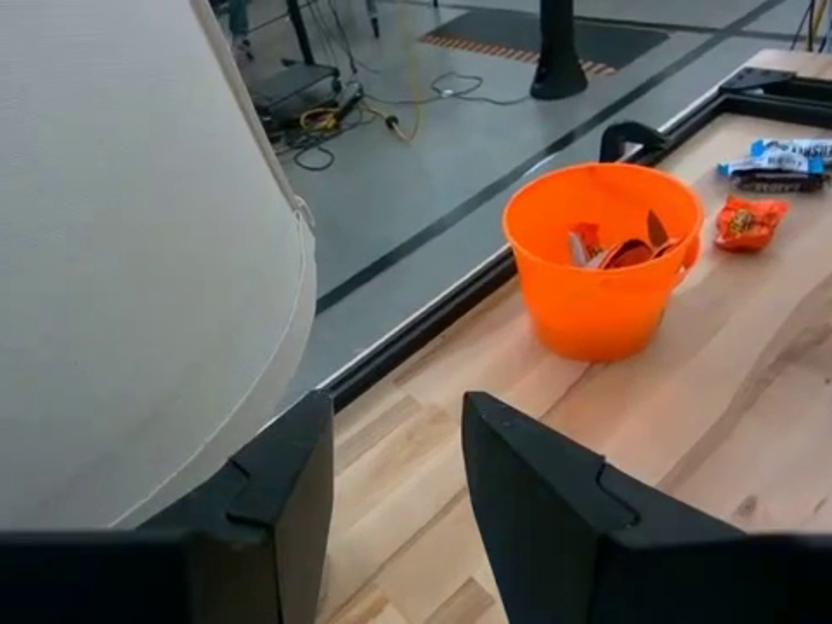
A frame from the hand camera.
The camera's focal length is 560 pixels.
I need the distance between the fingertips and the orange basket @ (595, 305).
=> 14.4 inches
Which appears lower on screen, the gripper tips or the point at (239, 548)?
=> the point at (239, 548)
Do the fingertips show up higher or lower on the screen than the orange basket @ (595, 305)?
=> lower
